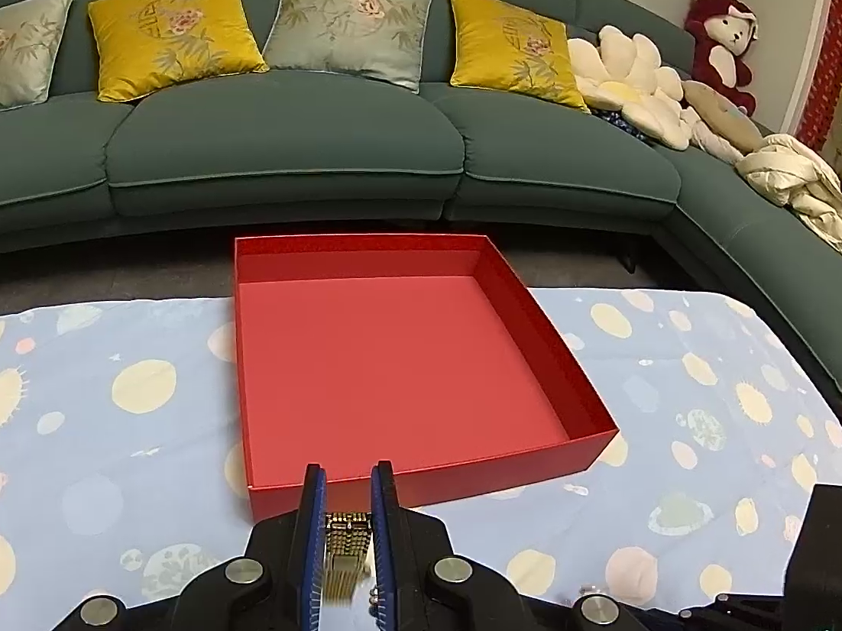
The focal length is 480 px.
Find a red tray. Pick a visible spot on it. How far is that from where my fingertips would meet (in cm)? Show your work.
Where the fingertips would meet: at (352, 486), depth: about 13.1 cm
Red tray: at (412, 351), depth: about 38.2 cm
Ahead = object depth - fingertip depth = 38.2 - 13.1 = 25.1 cm
Right of the fingertips: about 4.8 cm
Down from the fingertips: about -4.4 cm
Total distance = sqrt(ahead^2 + right^2 + down^2) = sqrt(25.1^2 + 4.8^2 + (-4.4)^2) = 25.9 cm
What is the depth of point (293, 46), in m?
1.005
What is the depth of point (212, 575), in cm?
7.6
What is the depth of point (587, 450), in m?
0.284
